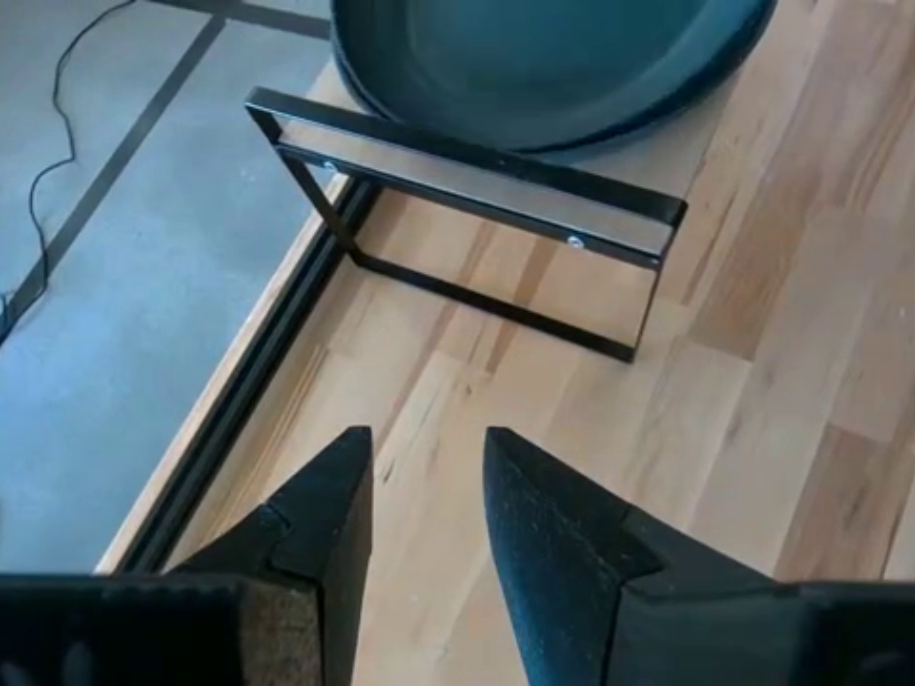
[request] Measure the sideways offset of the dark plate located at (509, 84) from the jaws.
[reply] 4.6 cm right
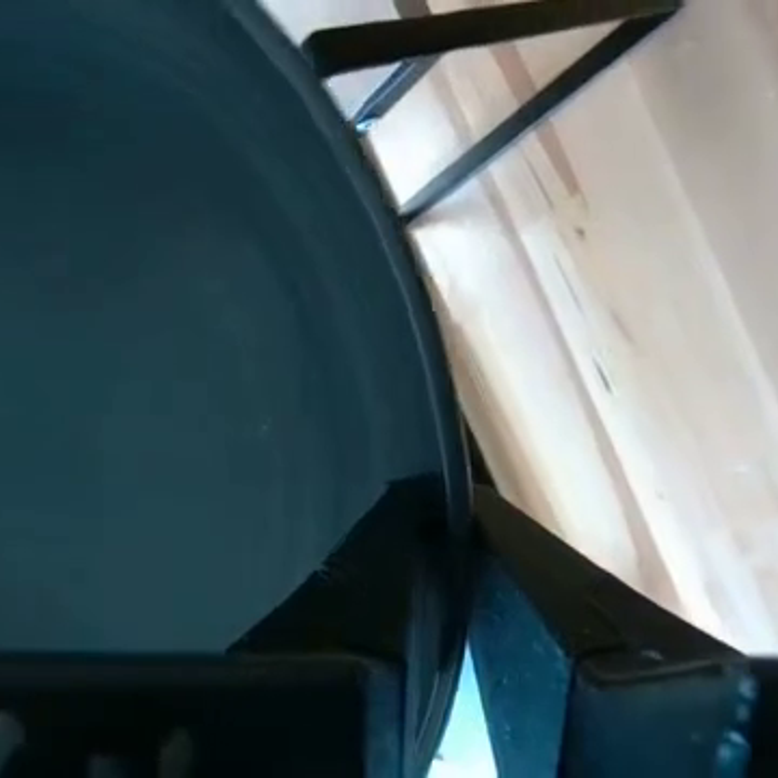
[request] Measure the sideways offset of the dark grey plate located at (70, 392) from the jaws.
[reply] 7.4 cm left
